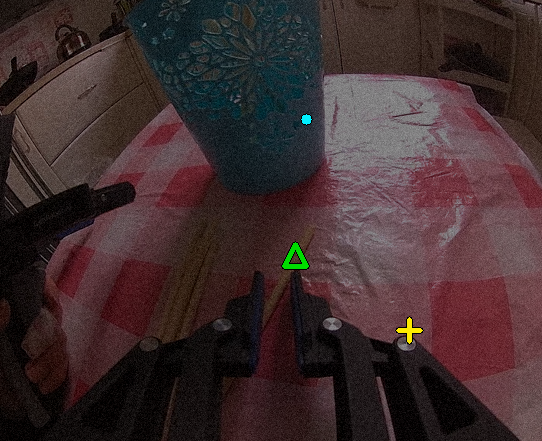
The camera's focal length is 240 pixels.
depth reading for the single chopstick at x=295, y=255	14.1 cm.
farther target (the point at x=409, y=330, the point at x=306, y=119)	The point at x=306, y=119.
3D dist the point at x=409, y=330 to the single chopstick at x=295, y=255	7.9 cm.
